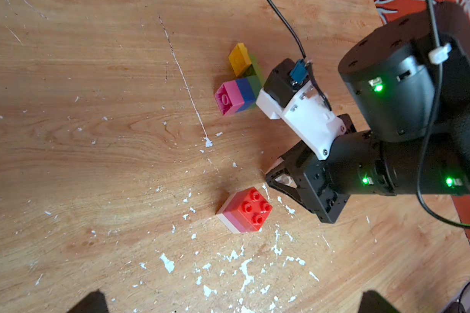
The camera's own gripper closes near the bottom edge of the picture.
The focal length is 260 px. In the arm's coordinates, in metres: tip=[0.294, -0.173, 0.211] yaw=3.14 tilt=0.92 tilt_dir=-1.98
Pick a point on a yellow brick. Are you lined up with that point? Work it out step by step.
Yellow brick: at (241, 57)
Where the gripper would land if lowered straight down: (143, 275)
Gap right in the picture ≈ 0.097 m
Gap up in the picture ≈ 0.259 m
Picture right, in the arm's axes = (cos(yaw), sin(yaw)) = (cos(3.14), sin(3.14)) = (-1.000, 0.002)
Picture up, in the arm's axes = (-sin(yaw), cos(yaw)) = (-0.002, -1.000)
Move = gap right * picture right + gap up * picture up = 0.097 * (-1.000, 0.002) + 0.259 * (-0.002, -1.000) = (-0.098, -0.259) m
Goal = tip + move = (0.294, -0.173) + (-0.098, -0.259) = (0.196, -0.432) m
Length of the move = sqrt((-0.098)^2 + (-0.259)^2) = 0.277 m
Lined up (within 0.02 m)? 0.277 >= 0.02, so no
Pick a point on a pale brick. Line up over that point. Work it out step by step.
Pale brick: at (232, 225)
Where the gripper would land if lowered straight down: (143, 275)
Gap right in the picture ≈ 0.090 m
Gap up in the picture ≈ 0.048 m
Picture right, in the arm's axes = (cos(yaw), sin(yaw)) = (cos(3.14), sin(3.14)) = (-1.000, 0.002)
Picture up, in the arm's axes = (-sin(yaw), cos(yaw)) = (-0.002, -1.000)
Move = gap right * picture right + gap up * picture up = 0.090 * (-1.000, 0.002) + 0.048 * (-0.002, -1.000) = (-0.090, -0.048) m
Goal = tip + move = (0.294, -0.173) + (-0.090, -0.048) = (0.204, -0.221) m
Length of the move = sqrt((-0.090)^2 + (-0.048)^2) = 0.102 m
Lined up to begin with (within 0.02 m)? 0.102 >= 0.02, so no
